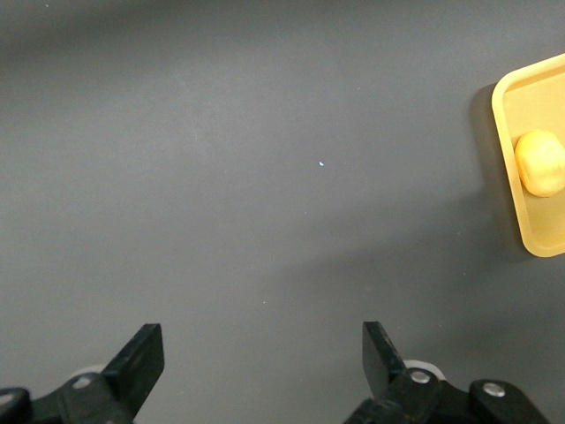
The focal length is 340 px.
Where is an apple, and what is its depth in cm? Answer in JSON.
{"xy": [538, 152], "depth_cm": 43.7}
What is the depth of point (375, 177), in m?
0.494
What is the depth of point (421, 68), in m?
0.468
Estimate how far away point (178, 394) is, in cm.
55.4
